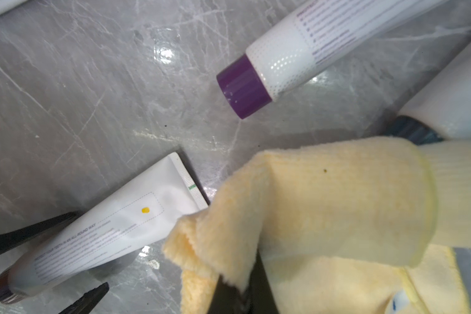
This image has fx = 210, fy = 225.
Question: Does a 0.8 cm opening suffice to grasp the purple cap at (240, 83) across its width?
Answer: no

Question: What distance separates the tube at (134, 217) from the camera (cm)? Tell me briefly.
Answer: It's roughly 14.7 cm from the lens.

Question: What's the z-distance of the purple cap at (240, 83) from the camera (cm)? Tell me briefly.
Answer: It's 10.3 cm away.

